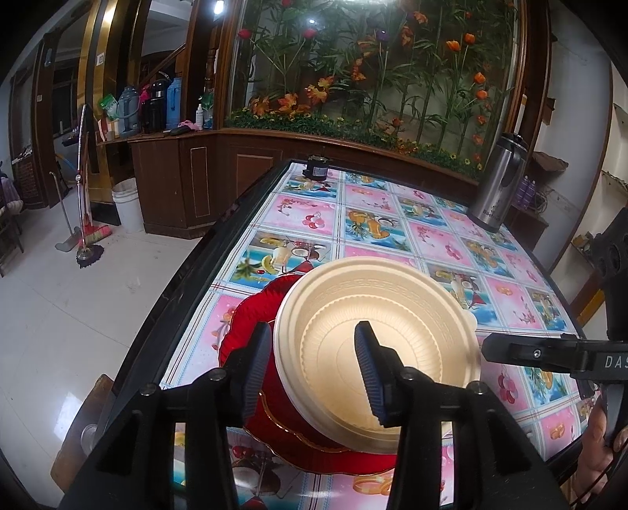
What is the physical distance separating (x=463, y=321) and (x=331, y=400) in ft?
0.384

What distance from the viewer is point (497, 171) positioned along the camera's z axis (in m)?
0.502

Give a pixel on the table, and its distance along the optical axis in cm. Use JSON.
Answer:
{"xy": [393, 204], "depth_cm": 57.8}

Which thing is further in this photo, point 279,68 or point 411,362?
point 279,68

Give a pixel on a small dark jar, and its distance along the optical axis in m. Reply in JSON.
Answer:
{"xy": [317, 168], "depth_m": 0.595}

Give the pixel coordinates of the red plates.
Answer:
(251, 322)

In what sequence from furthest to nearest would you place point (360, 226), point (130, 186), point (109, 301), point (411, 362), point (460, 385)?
point (130, 186) → point (109, 301) → point (360, 226) → point (411, 362) → point (460, 385)

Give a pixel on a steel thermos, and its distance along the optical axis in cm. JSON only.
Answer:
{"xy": [499, 184], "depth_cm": 51.5}

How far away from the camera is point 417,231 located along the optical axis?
1.580ft

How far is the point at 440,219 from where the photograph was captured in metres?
0.563

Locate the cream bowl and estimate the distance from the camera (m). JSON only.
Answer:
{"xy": [333, 366], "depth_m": 0.159}

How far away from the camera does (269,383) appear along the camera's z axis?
172 mm

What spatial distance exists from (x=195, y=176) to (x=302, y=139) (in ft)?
2.303

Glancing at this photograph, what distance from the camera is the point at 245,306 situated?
0.211 m

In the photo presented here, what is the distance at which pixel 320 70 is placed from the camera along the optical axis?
1.028 m

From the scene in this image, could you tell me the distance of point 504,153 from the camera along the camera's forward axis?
1.515 ft

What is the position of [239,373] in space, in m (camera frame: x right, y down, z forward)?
(-0.027, 0.041, 0.080)

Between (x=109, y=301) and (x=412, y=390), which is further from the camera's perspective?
(x=109, y=301)

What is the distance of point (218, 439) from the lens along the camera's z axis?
0.048 m

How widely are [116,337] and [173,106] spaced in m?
1.387

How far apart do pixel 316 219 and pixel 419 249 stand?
0.205 meters

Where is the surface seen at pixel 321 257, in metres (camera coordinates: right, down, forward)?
(0.012, -0.010, 0.361)
